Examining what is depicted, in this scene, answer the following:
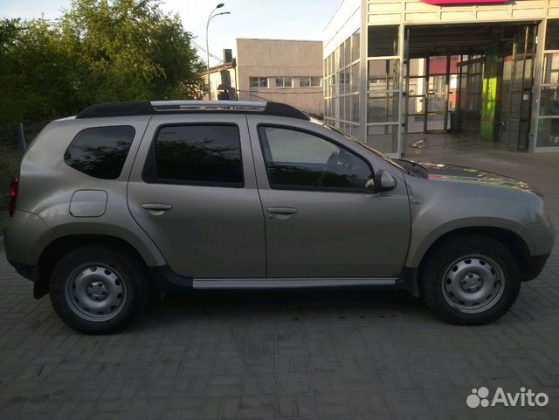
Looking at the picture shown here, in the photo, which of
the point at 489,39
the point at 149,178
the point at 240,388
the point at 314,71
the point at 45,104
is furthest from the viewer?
the point at 314,71

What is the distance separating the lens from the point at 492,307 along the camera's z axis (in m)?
3.86

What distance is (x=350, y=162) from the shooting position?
151 inches

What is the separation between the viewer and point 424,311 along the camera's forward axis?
13.9 feet

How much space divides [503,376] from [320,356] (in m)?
1.23

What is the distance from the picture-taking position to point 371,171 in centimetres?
379

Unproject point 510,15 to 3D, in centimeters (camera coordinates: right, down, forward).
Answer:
(670, -564, 1391)

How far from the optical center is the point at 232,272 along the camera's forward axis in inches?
152

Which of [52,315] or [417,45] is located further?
[417,45]

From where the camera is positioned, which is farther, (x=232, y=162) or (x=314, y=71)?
(x=314, y=71)

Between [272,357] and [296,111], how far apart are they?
1959 millimetres

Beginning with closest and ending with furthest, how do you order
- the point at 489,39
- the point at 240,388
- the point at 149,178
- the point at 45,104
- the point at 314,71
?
the point at 240,388
the point at 149,178
the point at 45,104
the point at 489,39
the point at 314,71

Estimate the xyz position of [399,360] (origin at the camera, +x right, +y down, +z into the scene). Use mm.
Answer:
(858, 1070, 3426)

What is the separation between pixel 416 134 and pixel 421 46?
17.7ft

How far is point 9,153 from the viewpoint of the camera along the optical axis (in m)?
8.33

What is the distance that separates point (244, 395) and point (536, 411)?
176 centimetres

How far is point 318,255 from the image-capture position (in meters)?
3.81

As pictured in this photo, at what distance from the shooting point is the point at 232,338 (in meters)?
3.82

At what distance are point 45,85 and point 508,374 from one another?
1511 centimetres

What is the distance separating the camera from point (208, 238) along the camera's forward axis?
12.4 feet

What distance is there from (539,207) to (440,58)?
74.2 ft

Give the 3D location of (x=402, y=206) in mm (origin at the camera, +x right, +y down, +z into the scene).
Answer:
(954, -31, 3729)

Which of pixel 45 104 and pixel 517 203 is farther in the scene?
pixel 45 104
